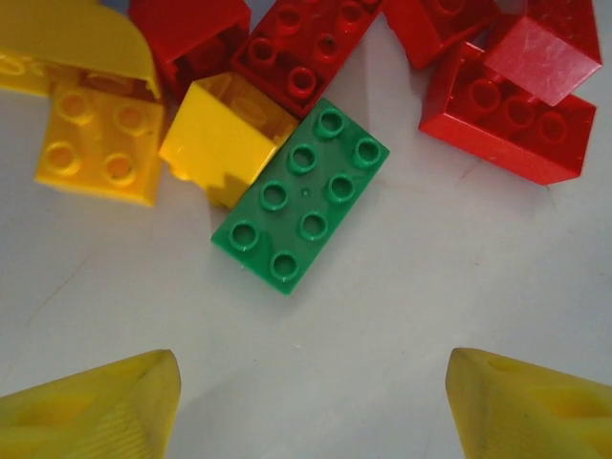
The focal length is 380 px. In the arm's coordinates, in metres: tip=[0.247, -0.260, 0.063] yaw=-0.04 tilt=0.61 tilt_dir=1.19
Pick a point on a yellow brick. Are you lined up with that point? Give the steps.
Yellow brick: pixel (102, 139)
Going straight down, the gripper lands at: (283, 338)
Error right in the image ≈ -0.060 m
Error up in the image ≈ 0.065 m
Image right, in the arm's axes = (cos(yaw), sin(yaw)) = (cos(-0.04), sin(-0.04)) = (0.999, -0.040)
Image up, in the arm's axes = (-sin(yaw), cos(yaw)) = (0.040, 0.999)
Move = error right × image right + error up × image up = -0.060 × (0.999, -0.040) + 0.065 × (0.040, 0.999) = (-0.057, 0.067) m
Goal = tip + move = (0.247, -0.260) + (-0.057, 0.067) = (0.190, -0.193) m
Distance to move = √((-0.057)² + 0.067²) = 0.088 m
Lined up (within 0.02 m)? 0.088 ≥ 0.02, so no
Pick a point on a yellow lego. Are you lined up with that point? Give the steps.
Yellow lego: pixel (228, 129)
Going straight down, the gripper lands at: (283, 338)
Error right in the image ≈ -0.022 m
Error up in the image ≈ 0.067 m
Image right, in the arm's axes = (cos(yaw), sin(yaw)) = (cos(-0.04), sin(-0.04)) = (0.999, -0.040)
Image up, in the arm's axes = (-sin(yaw), cos(yaw)) = (0.040, 0.999)
Move = error right × image right + error up × image up = -0.022 × (0.999, -0.040) + 0.067 × (0.040, 0.999) = (-0.019, 0.068) m
Goal = tip + move = (0.247, -0.260) + (-0.019, 0.068) = (0.228, -0.192) m
Distance to move = √((-0.019)² + 0.068²) = 0.071 m
Lined up (within 0.02 m)? 0.071 ≥ 0.02, so no
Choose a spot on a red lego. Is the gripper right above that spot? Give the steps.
Red lego: pixel (476, 110)
Going straight down, the gripper lands at: (283, 338)
Error right in the image ≈ 0.070 m
Error up in the image ≈ 0.084 m
Image right, in the arm's axes = (cos(yaw), sin(yaw)) = (cos(-0.04), sin(-0.04)) = (0.999, -0.040)
Image up, in the arm's axes = (-sin(yaw), cos(yaw)) = (0.040, 0.999)
Move = error right × image right + error up × image up = 0.070 × (0.999, -0.040) + 0.084 × (0.040, 0.999) = (0.073, 0.081) m
Goal = tip + move = (0.247, -0.260) + (0.073, 0.081) = (0.320, -0.179) m
Distance to move = √(0.073² + 0.081²) = 0.109 m
Lined up (within 0.02 m)? 0.109 ≥ 0.02, so no
